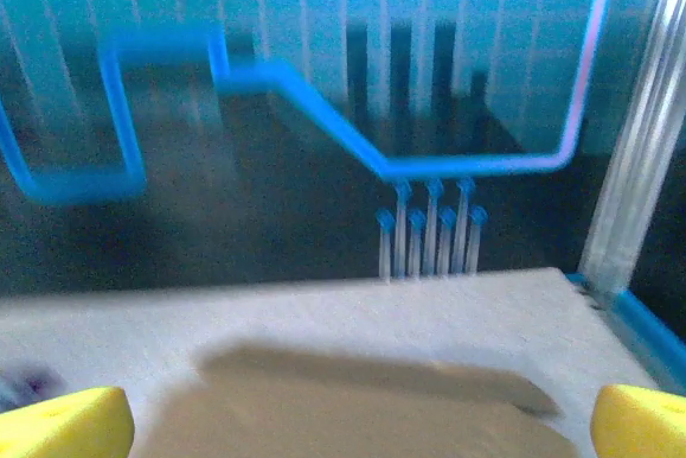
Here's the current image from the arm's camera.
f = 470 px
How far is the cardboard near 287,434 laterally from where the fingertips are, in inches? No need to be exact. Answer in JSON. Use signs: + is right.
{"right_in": -2}

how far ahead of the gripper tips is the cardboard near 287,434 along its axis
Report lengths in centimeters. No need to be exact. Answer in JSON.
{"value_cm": 21}

